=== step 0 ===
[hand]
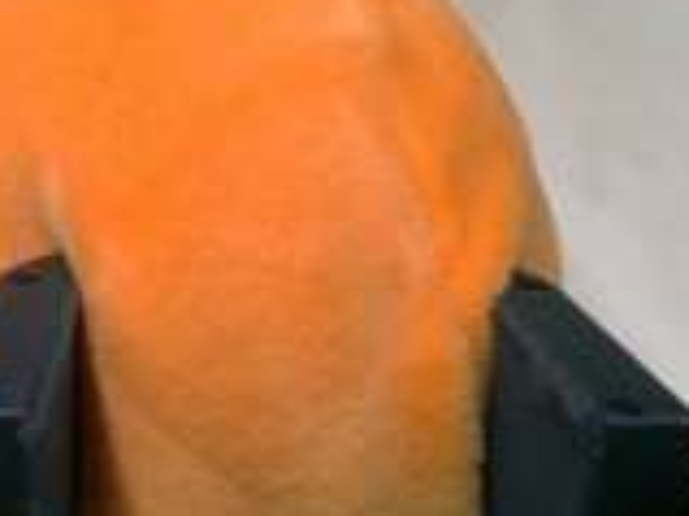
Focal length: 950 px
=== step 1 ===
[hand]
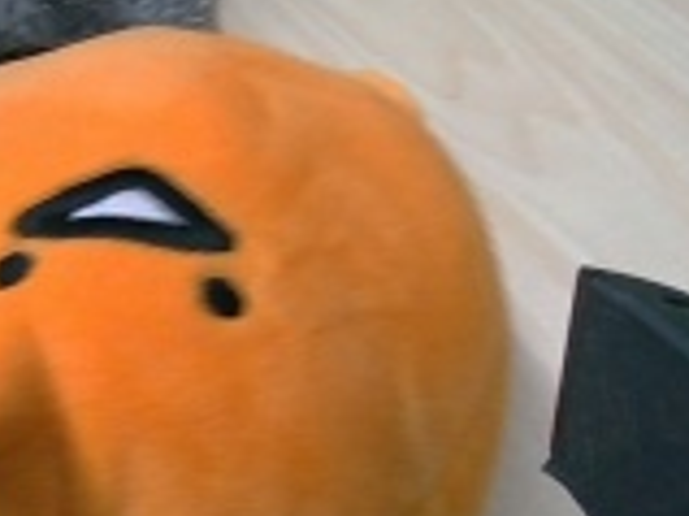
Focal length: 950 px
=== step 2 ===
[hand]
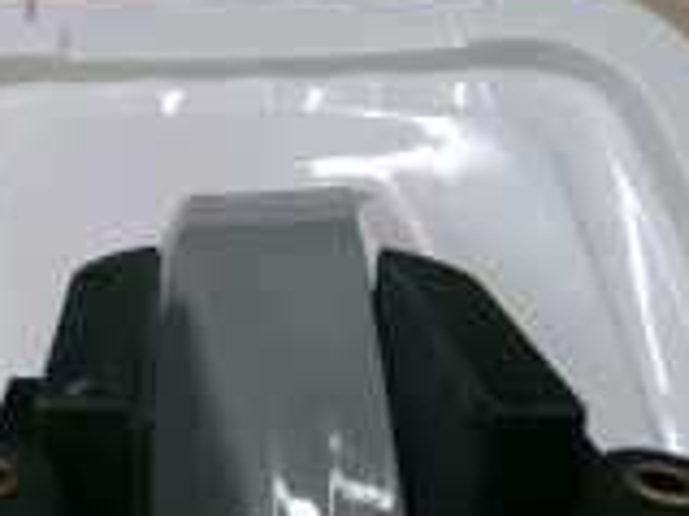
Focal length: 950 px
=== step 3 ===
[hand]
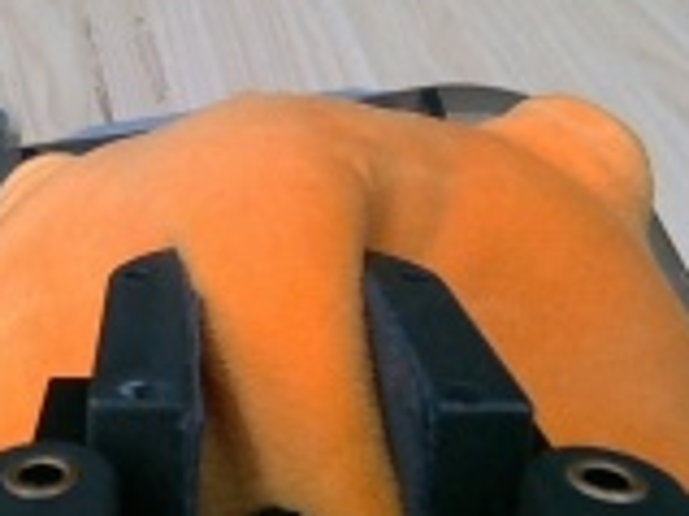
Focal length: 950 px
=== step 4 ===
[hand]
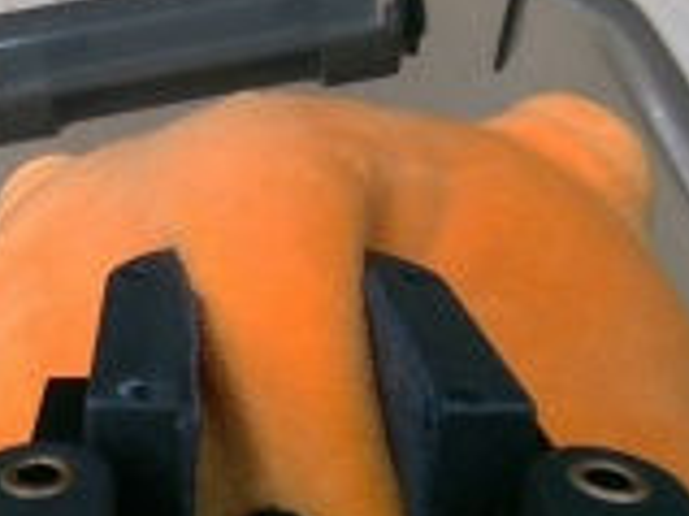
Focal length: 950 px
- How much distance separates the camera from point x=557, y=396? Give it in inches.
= 4.0
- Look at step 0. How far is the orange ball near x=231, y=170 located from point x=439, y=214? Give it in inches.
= 0.8
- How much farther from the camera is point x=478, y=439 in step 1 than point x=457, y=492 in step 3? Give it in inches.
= 2.5
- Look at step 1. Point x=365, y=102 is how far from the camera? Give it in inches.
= 6.5
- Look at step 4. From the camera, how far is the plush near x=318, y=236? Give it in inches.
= 4.0
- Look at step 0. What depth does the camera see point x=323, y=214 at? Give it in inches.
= 3.5
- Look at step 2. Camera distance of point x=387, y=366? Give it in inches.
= 3.7
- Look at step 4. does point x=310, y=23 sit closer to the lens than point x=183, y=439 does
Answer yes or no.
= No.
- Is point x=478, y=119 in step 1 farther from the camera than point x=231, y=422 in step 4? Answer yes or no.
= Yes.
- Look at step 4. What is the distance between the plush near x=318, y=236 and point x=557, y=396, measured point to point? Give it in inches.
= 1.1
